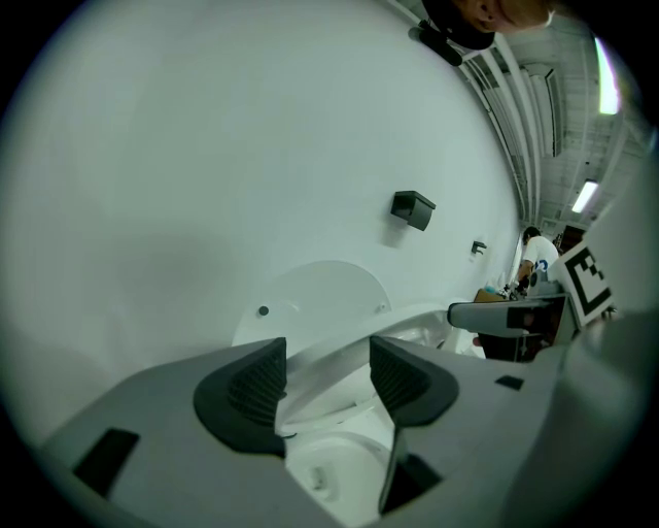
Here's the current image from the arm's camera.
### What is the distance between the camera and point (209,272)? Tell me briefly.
Looking through the camera, point (209,272) is about 17.1 inches away.

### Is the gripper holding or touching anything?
The gripper's black fingers are around the white rim of what looks like a toilet seat or lid.

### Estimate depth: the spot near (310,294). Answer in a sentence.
The camera's distance to the spot near (310,294) comes out to 10.3 inches.

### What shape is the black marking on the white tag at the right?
It is a blocky, square-cornered pattern.

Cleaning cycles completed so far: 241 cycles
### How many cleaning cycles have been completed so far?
241 cycles

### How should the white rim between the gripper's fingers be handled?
Grip gently and move slowly

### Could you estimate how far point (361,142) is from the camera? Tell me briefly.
Looking through the camera, point (361,142) is about 19.4 inches away.

